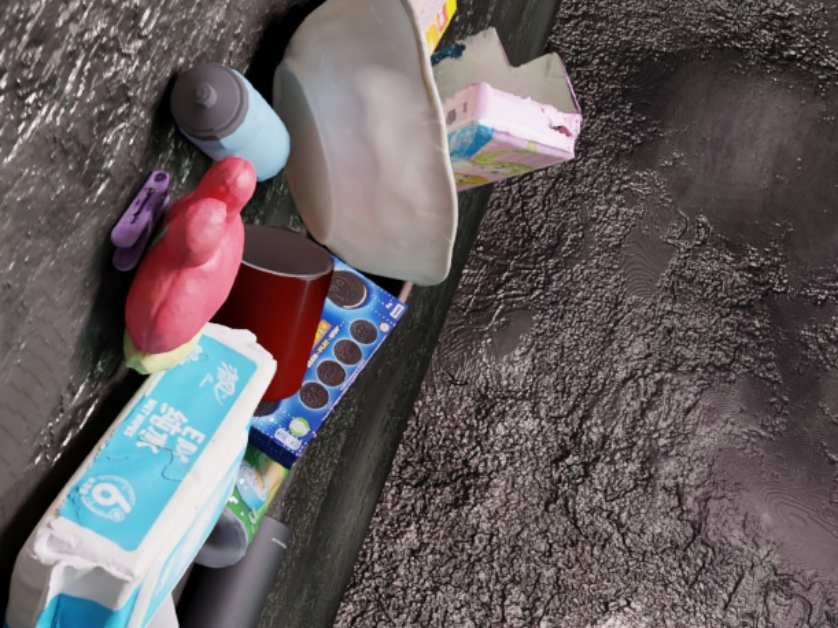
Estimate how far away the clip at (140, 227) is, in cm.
59.1
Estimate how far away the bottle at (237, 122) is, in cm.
63.4
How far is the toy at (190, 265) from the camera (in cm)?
61.2
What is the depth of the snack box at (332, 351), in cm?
84.0
